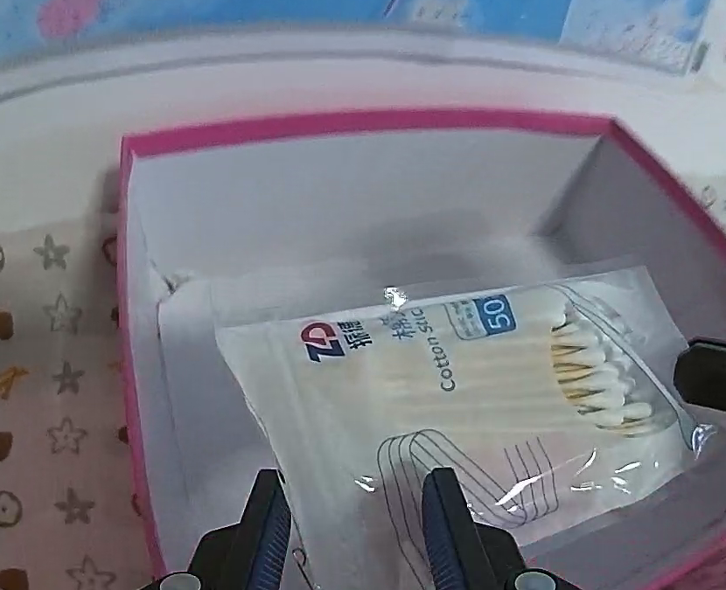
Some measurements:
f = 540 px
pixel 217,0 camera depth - 8.9 in
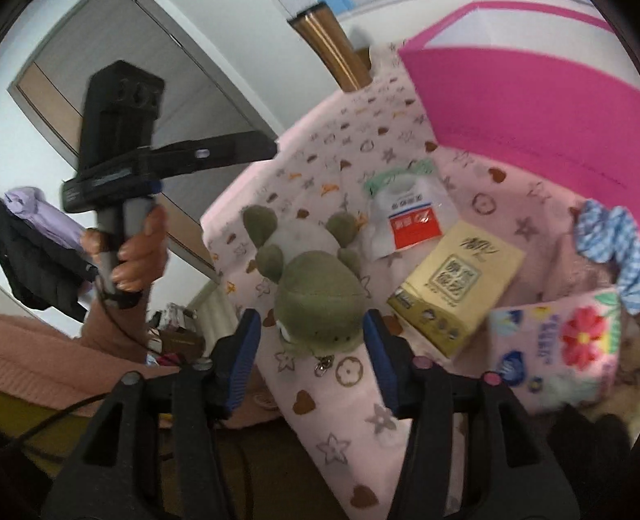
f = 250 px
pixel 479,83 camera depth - 4.5 in
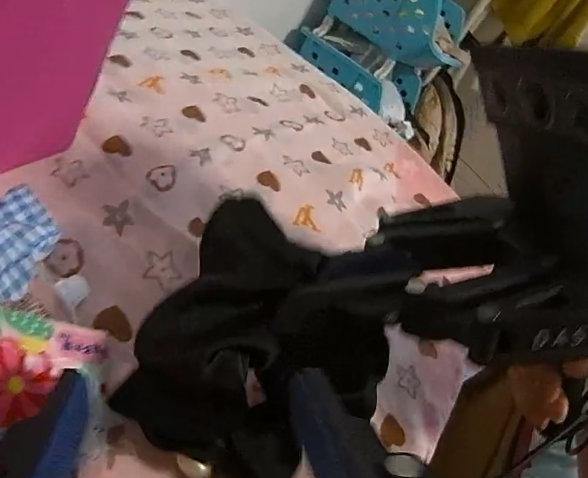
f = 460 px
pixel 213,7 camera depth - 19.1 in
